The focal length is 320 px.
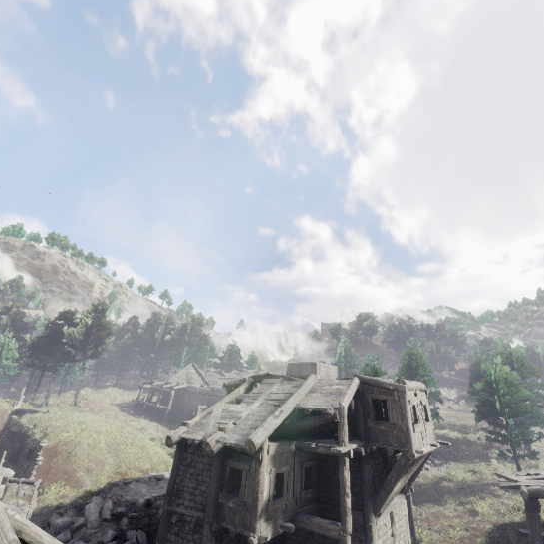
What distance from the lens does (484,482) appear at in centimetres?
2597

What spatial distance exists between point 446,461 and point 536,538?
19.1 metres

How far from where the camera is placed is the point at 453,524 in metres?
20.4

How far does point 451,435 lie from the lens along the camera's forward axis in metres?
40.3

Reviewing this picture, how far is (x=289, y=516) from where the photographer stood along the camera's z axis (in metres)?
14.0

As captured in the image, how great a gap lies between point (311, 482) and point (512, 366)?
31.9 meters

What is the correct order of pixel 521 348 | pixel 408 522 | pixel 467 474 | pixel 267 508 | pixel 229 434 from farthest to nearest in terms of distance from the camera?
1. pixel 521 348
2. pixel 467 474
3. pixel 408 522
4. pixel 229 434
5. pixel 267 508

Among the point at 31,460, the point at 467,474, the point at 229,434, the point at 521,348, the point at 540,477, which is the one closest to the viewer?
the point at 229,434

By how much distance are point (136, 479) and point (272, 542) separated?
12.3m

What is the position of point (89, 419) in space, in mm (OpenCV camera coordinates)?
(-15459, 12616, 28024)

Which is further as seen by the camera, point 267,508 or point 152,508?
point 152,508

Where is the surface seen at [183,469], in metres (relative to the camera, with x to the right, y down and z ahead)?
(-4.07, 9.23, 15.32)

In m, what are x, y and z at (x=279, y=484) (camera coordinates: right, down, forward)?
(0.35, 9.23, 14.17)

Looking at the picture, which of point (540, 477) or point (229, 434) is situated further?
point (540, 477)

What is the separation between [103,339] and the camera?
4557 cm

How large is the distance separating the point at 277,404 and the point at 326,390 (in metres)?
2.56

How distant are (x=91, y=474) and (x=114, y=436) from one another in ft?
10.4

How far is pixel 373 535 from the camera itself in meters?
14.1

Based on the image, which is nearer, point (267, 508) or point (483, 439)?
point (267, 508)

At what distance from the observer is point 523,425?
25.3m

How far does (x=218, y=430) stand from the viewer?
1474 centimetres

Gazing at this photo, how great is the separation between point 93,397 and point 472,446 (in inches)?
2031

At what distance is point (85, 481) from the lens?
23714mm
